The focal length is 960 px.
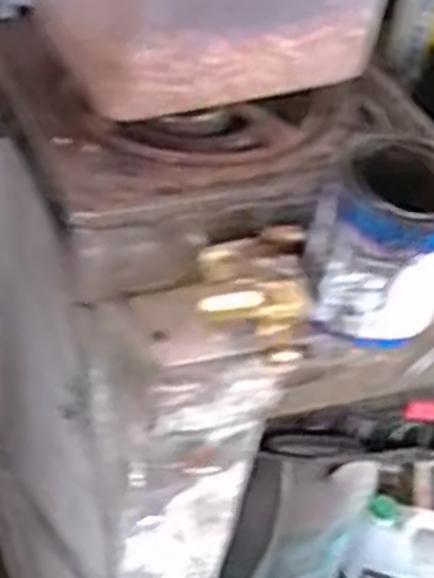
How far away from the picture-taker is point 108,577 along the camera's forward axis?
0.903 metres

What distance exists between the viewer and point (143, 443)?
78.1cm

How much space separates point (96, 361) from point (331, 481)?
1.693 feet

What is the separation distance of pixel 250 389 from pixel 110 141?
0.709 ft

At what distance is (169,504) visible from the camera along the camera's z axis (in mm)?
858

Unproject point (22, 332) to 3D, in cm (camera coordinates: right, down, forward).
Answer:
(-29.2, 6.6, 141.8)

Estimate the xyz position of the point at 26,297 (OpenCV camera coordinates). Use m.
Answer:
(-0.277, 0.013, 1.378)

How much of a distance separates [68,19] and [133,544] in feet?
1.536

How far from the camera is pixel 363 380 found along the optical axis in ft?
2.570

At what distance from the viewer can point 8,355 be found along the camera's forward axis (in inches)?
56.67

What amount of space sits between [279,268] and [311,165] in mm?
98

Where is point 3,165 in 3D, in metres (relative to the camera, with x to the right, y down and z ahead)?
(-0.267, -0.154, 1.196)

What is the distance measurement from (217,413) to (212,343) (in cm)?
7.9

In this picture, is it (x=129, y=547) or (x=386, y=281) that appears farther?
(x=129, y=547)

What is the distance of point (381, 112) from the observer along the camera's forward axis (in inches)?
32.48

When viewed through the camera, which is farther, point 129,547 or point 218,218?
point 129,547

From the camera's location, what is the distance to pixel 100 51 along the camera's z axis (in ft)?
2.252

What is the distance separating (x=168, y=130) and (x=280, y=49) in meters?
0.112

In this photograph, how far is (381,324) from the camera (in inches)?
28.52

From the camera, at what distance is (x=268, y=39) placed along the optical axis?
0.706 meters
